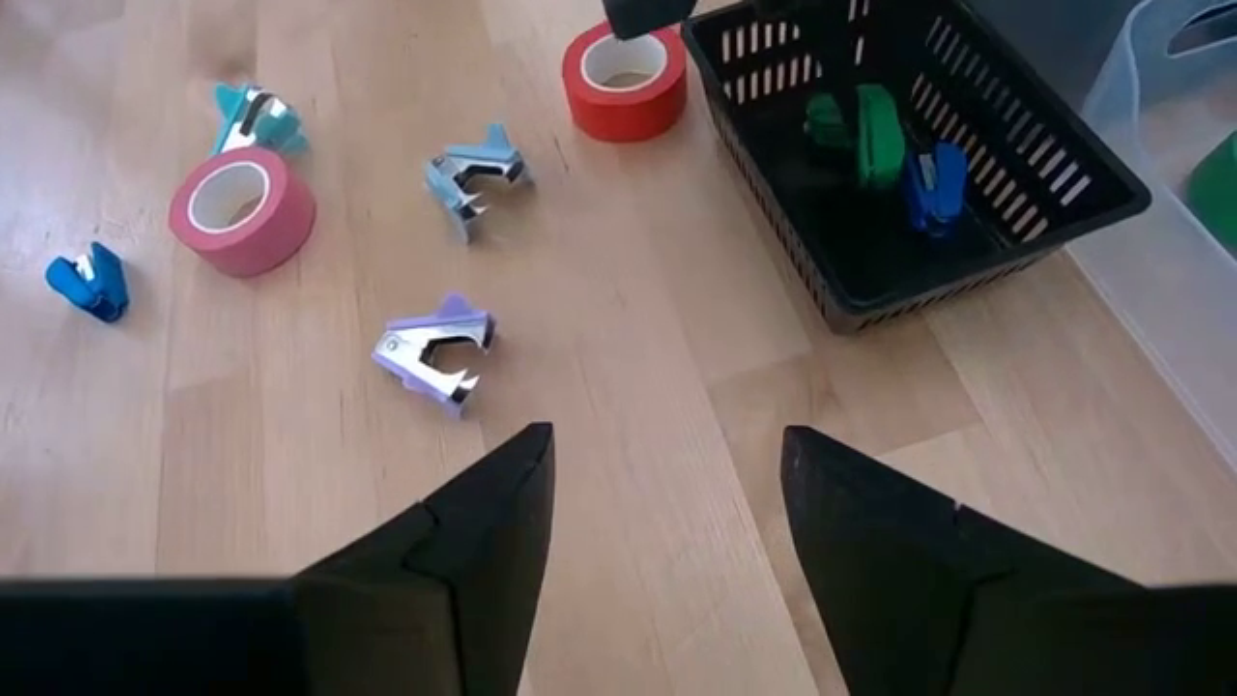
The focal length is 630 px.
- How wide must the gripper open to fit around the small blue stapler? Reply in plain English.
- Just about 0.037 meters.
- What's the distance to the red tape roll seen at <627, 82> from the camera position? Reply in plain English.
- Estimated at 0.327 meters.
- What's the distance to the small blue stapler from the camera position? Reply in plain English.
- 0.302 meters from the camera.
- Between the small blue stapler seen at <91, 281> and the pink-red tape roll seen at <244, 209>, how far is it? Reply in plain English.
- It comes to 0.078 meters.
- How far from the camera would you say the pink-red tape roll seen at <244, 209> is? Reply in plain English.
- Approximately 0.316 meters.
